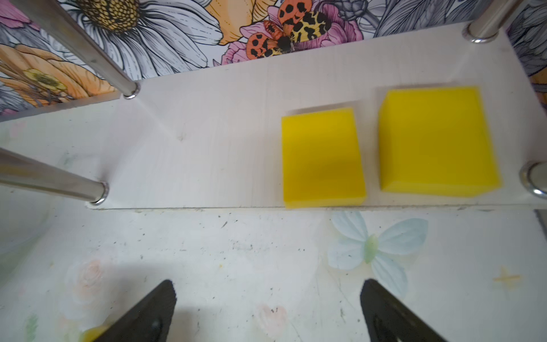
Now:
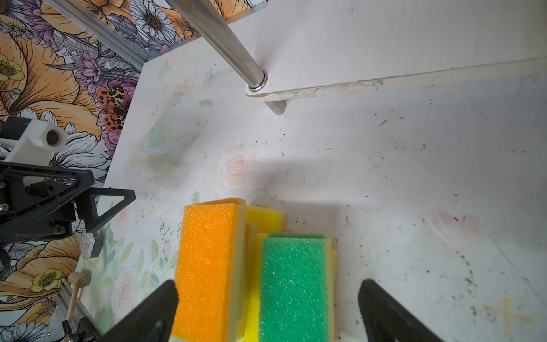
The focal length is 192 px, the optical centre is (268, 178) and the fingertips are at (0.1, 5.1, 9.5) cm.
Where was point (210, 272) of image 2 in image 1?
out of view
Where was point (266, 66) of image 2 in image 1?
[109, 177]
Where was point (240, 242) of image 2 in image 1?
out of view
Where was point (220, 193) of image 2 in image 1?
[67, 313]
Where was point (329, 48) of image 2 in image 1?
[164, 170]
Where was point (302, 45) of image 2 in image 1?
[142, 162]
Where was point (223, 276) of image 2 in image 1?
out of view
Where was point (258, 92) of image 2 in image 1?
[99, 206]
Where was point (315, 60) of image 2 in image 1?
[152, 181]
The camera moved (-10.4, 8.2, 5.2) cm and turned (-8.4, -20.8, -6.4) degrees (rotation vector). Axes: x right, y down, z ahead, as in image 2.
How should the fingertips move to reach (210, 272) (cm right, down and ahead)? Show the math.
Match in image 1: out of view, so can't triangulate
Depth ≈ 17.5 cm
Right of the camera ≈ -5.3 cm
Down from the camera ≈ 8.0 cm
Offset = (right, down, depth) − fingertips = (-5.3, 8.0, 17.5) − (0.1, 5.1, 9.5) = (-5.4, 2.9, 8.0) cm
Between the fingers? no
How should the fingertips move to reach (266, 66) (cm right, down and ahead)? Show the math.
Match in image 1: (109, 177)
Lens distortion: small, but non-square pixels can throw off triangulation
Depth ≈ 26.0 cm
Right of the camera ≈ -0.3 cm
Down from the camera ≈ -14.2 cm
Offset = (right, down, depth) − fingertips = (-0.3, -14.2, 26.0) − (0.1, 5.1, 9.5) = (-0.4, -19.3, 16.5) cm
Between the fingers? no
